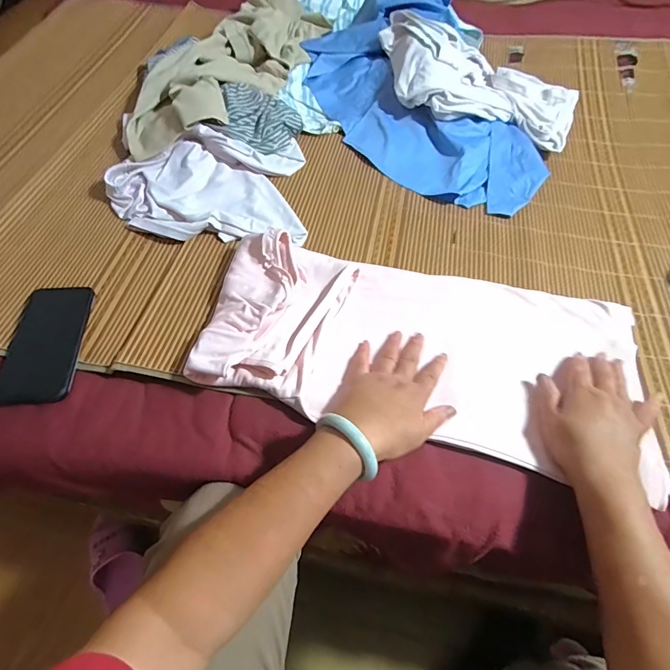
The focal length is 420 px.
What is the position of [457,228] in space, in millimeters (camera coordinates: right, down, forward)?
(185, -161, 649)

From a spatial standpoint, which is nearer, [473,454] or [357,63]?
[473,454]

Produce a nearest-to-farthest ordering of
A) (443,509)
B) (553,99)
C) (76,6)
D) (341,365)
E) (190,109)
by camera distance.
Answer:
1. (443,509)
2. (341,365)
3. (190,109)
4. (553,99)
5. (76,6)

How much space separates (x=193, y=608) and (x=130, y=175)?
62.3 centimetres

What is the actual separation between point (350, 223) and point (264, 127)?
0.832 feet

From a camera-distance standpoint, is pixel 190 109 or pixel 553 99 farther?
pixel 553 99

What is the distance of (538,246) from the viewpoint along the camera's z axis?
645 mm

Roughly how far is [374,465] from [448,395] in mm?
147

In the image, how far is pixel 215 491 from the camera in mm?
415

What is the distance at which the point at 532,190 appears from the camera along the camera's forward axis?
68.6 cm

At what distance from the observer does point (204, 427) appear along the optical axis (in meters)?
0.448

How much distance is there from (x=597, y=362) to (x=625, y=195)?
39.3cm

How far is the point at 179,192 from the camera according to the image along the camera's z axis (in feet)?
2.122

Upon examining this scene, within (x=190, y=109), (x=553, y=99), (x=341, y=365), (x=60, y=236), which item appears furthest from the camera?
(x=553, y=99)

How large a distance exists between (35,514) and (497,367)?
2.950 feet

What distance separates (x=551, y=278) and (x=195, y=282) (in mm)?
507

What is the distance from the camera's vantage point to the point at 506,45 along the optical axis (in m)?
0.979

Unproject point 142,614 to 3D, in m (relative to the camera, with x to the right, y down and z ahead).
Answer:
(-0.141, 0.205, 0.294)

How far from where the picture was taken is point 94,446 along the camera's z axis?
0.439 metres

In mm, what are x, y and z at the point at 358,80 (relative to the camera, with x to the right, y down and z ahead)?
(46, -504, 842)

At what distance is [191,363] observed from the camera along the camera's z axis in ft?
1.477

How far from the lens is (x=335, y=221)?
651 millimetres
